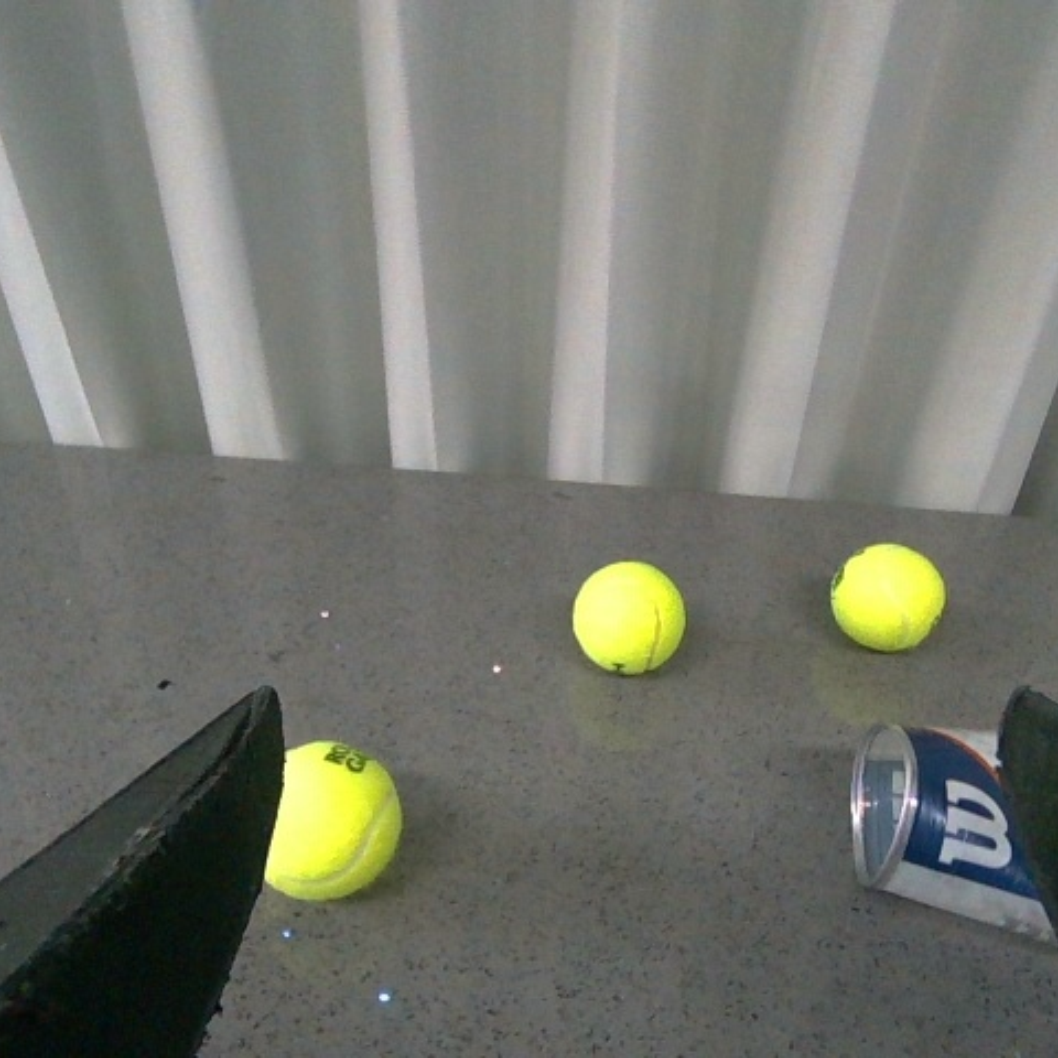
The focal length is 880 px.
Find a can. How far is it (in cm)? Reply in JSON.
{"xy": [931, 810], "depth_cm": 37.1}
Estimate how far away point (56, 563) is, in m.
0.599
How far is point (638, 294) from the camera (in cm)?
65.1
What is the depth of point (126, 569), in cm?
59.8
